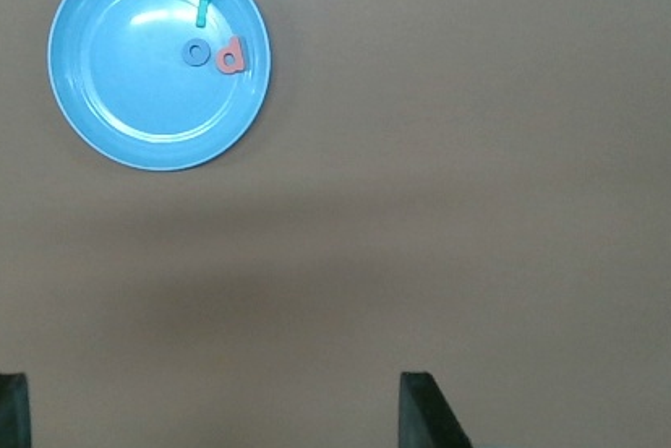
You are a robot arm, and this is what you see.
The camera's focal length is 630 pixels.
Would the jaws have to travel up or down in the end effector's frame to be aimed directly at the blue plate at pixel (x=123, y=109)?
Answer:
Up.
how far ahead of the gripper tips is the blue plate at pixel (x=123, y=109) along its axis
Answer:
About 16.7in.
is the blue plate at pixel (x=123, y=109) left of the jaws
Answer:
Yes.
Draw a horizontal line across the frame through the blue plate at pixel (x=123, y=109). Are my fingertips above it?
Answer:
No.
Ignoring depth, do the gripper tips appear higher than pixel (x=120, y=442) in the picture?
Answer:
Yes.
